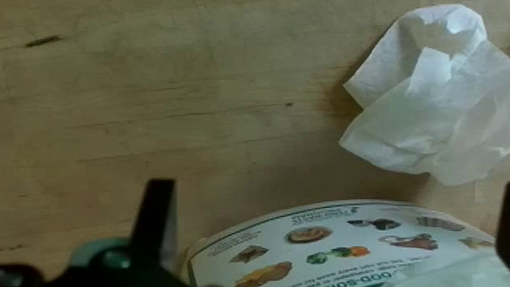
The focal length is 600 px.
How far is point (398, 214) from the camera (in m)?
0.385
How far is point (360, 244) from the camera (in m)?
0.332
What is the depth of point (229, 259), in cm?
35.9
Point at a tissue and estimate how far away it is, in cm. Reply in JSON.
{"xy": [438, 88], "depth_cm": 38.2}
